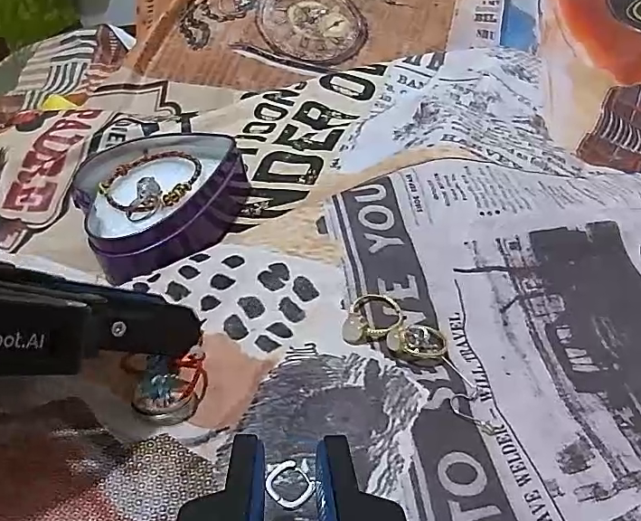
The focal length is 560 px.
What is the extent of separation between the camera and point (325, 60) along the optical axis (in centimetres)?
58.5

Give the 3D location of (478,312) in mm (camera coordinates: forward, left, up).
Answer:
(214, -63, -20)

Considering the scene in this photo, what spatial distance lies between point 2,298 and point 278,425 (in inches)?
3.61

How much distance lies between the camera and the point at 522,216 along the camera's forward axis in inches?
9.87

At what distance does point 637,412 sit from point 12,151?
433mm

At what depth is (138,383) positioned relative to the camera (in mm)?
181

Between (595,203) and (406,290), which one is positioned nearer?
(406,290)

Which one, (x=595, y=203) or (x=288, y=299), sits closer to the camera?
(x=288, y=299)

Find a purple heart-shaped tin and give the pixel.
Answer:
(170, 249)

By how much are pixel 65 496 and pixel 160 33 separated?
0.566 m

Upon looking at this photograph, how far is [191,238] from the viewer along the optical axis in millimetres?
283

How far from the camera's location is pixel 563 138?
0.368 m

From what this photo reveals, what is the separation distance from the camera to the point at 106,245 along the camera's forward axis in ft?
0.874

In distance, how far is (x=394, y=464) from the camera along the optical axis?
153 mm

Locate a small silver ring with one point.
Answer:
[289, 484]

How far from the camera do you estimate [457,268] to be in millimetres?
228

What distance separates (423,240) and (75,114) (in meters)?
0.322

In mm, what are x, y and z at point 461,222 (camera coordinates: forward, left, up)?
(245, -63, 18)

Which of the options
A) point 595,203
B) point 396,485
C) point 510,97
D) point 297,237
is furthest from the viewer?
point 510,97
